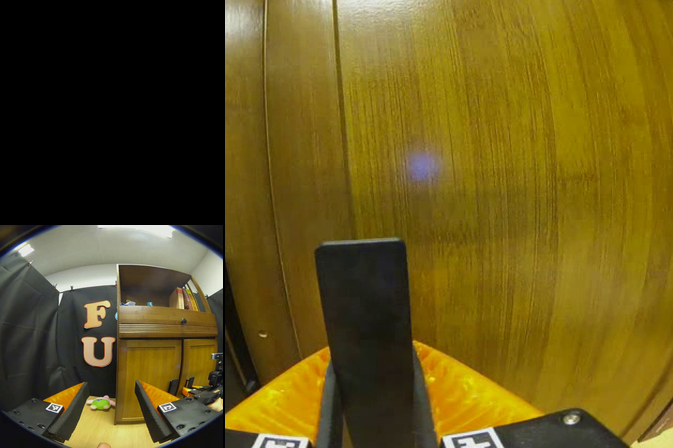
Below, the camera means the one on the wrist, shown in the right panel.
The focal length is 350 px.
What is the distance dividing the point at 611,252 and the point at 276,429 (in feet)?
0.57

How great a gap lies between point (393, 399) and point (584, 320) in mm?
119

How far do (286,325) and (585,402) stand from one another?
8.34 inches

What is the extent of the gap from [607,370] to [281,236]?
0.730 ft

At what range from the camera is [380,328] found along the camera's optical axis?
114mm

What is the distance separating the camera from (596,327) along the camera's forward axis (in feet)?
0.61

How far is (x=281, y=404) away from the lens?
0.09 meters

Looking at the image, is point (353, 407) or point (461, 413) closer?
point (461, 413)

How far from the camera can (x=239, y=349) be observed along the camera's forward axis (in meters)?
0.15

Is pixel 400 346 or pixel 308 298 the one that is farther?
pixel 308 298

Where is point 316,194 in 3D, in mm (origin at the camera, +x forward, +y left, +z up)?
(138, 56, 14)

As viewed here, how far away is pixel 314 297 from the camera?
150mm

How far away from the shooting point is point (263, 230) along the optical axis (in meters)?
0.14

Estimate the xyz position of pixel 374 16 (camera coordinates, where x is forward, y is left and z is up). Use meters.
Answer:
(0.127, 0.029, 0.106)

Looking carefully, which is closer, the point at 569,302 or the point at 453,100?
the point at 453,100

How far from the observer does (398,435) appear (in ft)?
0.40

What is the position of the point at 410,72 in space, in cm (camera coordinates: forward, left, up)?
(13.5, 1.4, 7.4)

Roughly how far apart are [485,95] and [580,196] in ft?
0.23

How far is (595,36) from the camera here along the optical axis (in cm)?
14.5

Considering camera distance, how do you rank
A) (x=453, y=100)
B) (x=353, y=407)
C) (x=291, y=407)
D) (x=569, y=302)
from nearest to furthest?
(x=291, y=407)
(x=353, y=407)
(x=453, y=100)
(x=569, y=302)

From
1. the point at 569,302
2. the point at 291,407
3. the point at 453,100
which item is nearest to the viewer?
the point at 291,407

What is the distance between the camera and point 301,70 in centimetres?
12.4

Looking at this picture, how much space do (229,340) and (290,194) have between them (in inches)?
3.88
